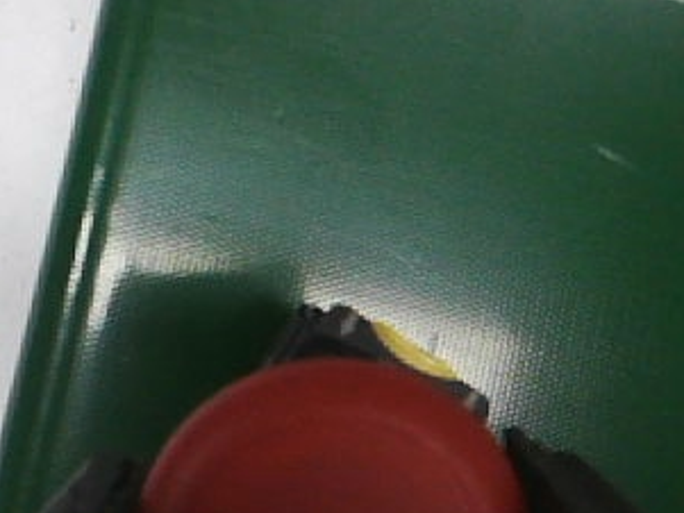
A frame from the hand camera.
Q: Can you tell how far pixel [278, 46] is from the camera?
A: Around 19.4 cm.
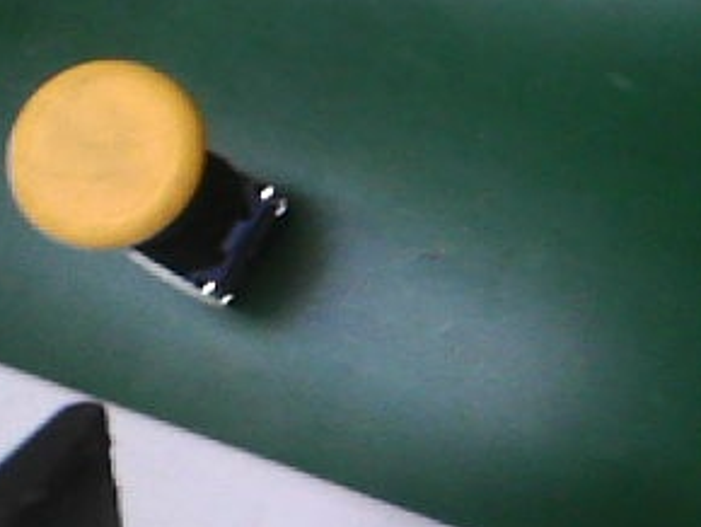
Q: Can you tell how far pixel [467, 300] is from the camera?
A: Around 28.9 cm.
